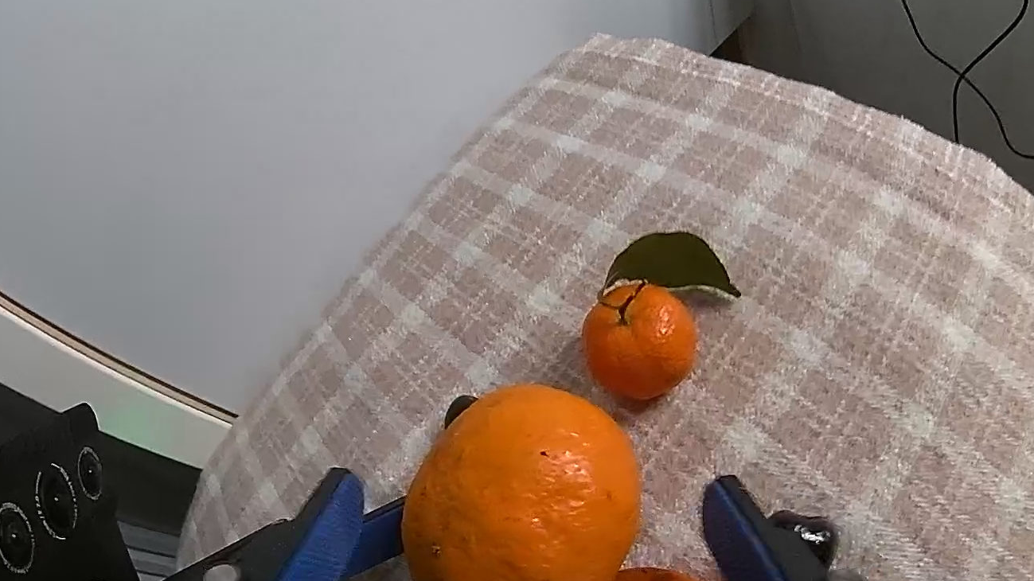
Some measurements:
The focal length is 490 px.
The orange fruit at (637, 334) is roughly four centimetres across.
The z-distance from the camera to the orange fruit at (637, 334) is fifteen centimetres.
